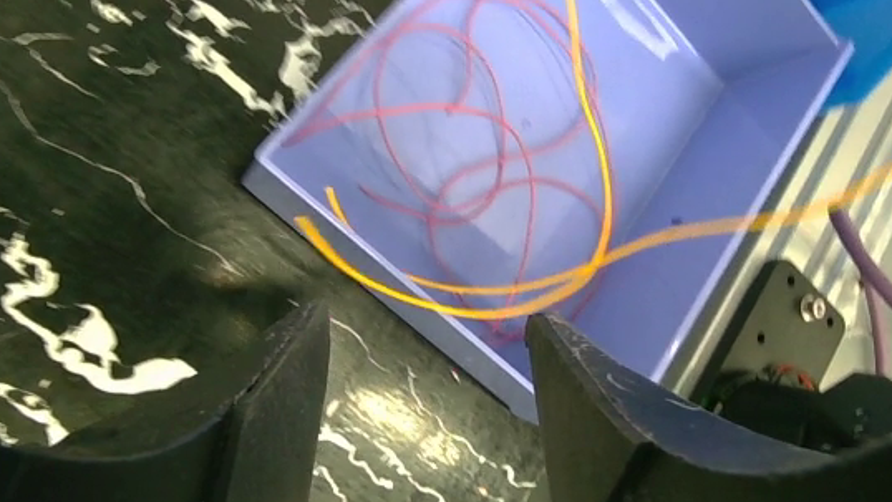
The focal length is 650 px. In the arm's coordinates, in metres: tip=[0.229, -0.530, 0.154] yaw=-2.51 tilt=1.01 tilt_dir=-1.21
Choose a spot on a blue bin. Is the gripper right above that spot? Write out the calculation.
Blue bin: at (717, 65)
Spot straight below the gripper: (311, 313)
Gap right in the image ≈ 0.218 m
Gap up in the image ≈ 0.137 m
Image right, in the arm's axes = (cos(yaw), sin(yaw)) = (cos(-2.51), sin(-2.51)) = (-0.807, -0.590)
Image up, in the arm's axes = (-sin(yaw), cos(yaw)) = (0.590, -0.807)
Move = gap right · image right + gap up · image up = 0.218 · (-0.807, -0.590) + 0.137 · (0.590, -0.807) = (-0.095, -0.239) m
Target = tip + move = (0.229, -0.530) + (-0.095, -0.239) = (0.134, -0.769) m
Length of the move = √((-0.095)² + (-0.239)²) = 0.257 m
Lined up (within 0.02 m)? 0.257 ≥ 0.02, so no
